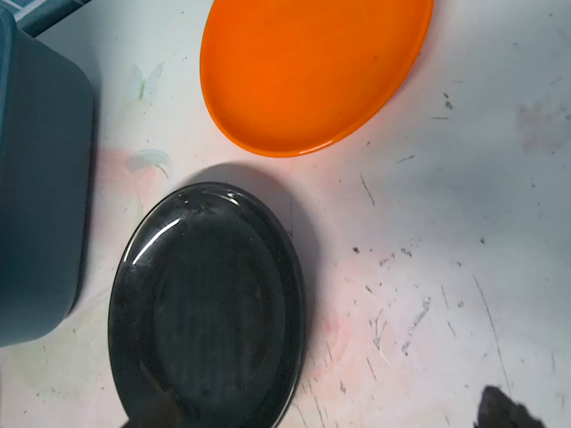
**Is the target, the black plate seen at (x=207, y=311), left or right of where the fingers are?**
Left

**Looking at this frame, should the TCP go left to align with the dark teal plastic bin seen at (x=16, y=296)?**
Yes

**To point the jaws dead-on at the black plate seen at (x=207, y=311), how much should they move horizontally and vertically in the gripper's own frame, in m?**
Left 0.068 metres, then down 0.058 metres

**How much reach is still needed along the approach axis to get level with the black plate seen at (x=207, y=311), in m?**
Approximately 0.102 metres

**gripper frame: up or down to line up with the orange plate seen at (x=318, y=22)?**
Up

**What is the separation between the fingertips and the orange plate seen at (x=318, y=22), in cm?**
Approximately 19.9 centimetres

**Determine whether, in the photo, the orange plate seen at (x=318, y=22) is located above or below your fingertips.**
Above

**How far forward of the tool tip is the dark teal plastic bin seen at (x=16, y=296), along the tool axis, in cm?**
Approximately 11.8 centimetres

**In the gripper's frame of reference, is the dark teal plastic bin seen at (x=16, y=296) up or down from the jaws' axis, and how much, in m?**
Down 0.060 metres

